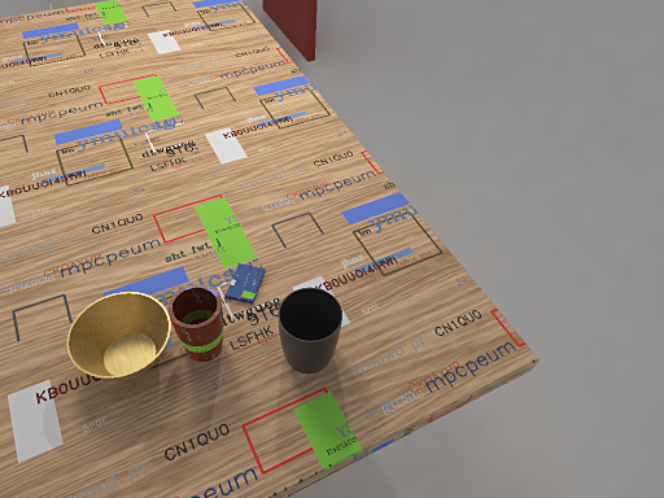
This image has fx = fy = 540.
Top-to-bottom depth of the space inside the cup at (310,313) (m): 0.076
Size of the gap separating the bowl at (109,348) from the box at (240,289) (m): 0.085
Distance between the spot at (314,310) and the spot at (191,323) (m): 0.141
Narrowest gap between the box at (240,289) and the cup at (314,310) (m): 0.066
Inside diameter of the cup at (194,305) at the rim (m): 0.046
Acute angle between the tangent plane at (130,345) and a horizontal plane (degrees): 0
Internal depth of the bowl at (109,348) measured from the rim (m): 0.049
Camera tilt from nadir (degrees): 40
